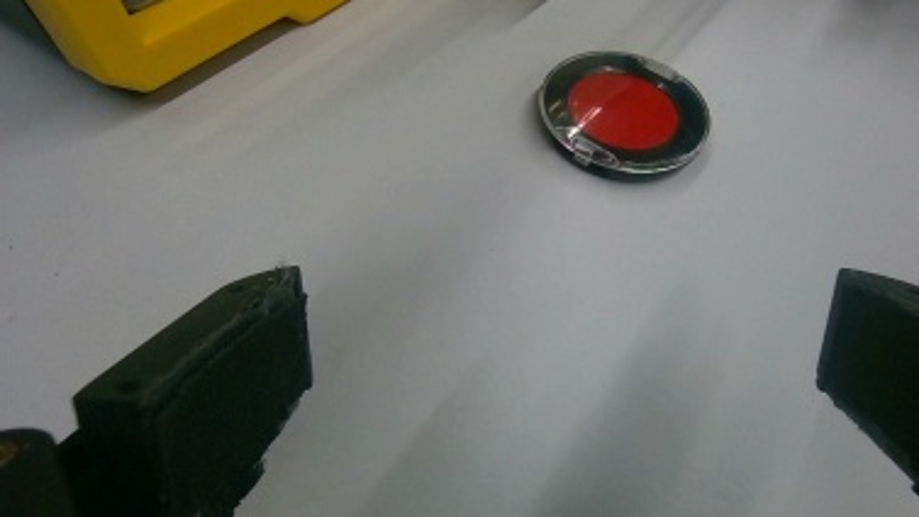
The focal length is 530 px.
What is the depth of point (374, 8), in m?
0.23
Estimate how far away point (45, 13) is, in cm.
14.5
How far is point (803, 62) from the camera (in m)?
0.23
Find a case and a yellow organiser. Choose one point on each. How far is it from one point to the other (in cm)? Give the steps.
Case: at (625, 113), depth: about 19.3 cm
Yellow organiser: at (193, 15), depth: about 17.4 cm
Difference in the image plane: about 14.9 cm
Depth difference = 19.3 - 17.4 = 1.9 cm
Total distance = sqrt(difference in the image plane^2 + depth difference^2) = sqrt(14.9^2 + 1.9^2) = 15.0 cm
